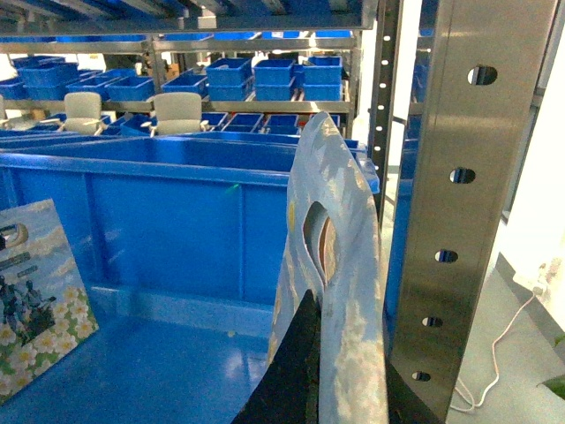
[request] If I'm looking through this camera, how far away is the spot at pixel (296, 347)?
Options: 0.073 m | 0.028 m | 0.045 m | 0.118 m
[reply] 0.073 m
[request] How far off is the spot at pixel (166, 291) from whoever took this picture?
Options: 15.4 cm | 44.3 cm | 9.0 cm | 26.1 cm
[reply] 44.3 cm
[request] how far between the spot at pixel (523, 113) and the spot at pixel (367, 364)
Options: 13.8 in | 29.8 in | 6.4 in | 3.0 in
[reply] 6.4 in
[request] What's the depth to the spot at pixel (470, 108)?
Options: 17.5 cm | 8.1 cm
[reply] 17.5 cm
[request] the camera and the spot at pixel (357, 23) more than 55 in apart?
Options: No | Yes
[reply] No
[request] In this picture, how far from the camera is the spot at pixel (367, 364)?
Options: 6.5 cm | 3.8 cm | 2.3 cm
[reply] 6.5 cm
